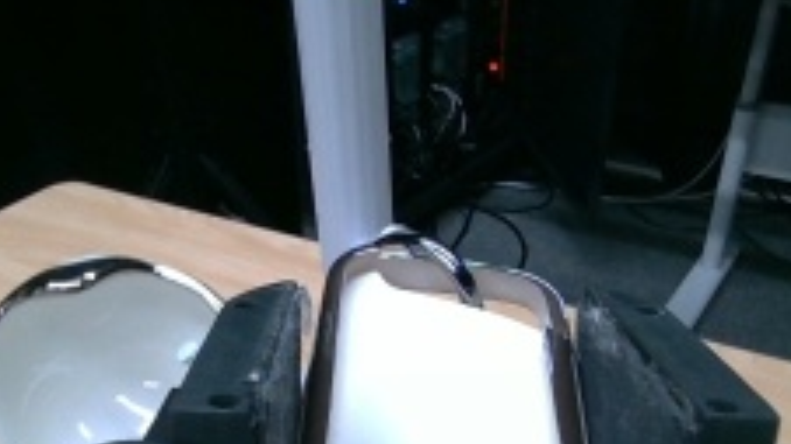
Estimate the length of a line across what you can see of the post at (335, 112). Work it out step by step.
Physical size ≈ 1.9 cm
Endpoints: (307, 115), (387, 109)
Size in pixels = √((387 - 307)² + (115 - 109)²) = 80 px
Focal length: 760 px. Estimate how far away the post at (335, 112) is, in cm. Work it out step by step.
Depth = focal length · physical size / size in pixels = 760 · 1.9 / 80 = 18.1 cm
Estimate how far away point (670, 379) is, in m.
0.074
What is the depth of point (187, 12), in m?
1.471
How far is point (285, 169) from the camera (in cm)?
179.4
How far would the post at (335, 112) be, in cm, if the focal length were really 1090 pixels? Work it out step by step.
Depth = focal length · physical size / size in pixels = 1090 · 1.9 / 80 = 25.9 cm
